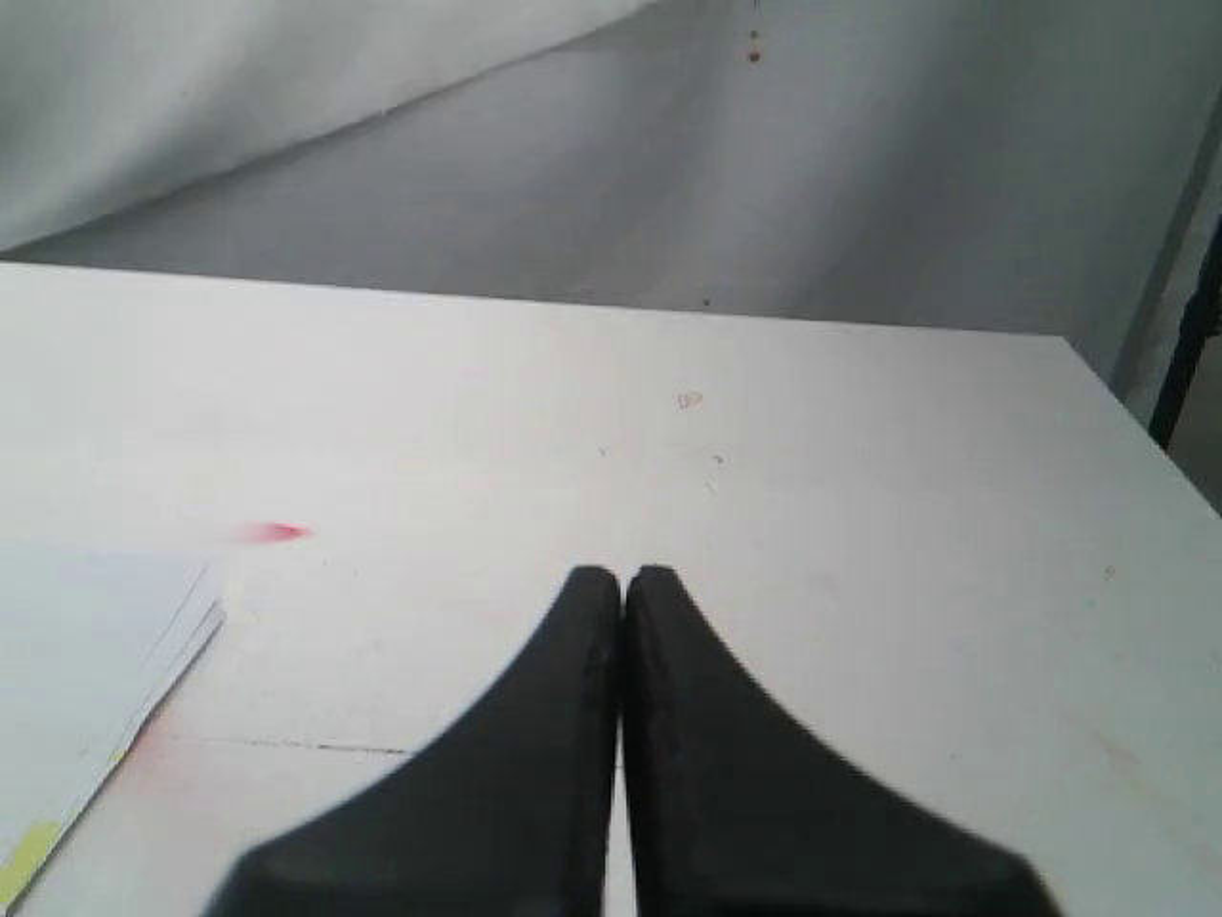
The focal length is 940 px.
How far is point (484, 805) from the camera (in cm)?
6.4
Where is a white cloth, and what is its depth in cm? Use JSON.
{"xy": [134, 100], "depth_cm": 85.5}
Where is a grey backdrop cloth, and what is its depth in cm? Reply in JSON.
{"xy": [961, 163], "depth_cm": 95.0}
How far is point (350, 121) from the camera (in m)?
0.880
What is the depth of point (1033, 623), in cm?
42.7
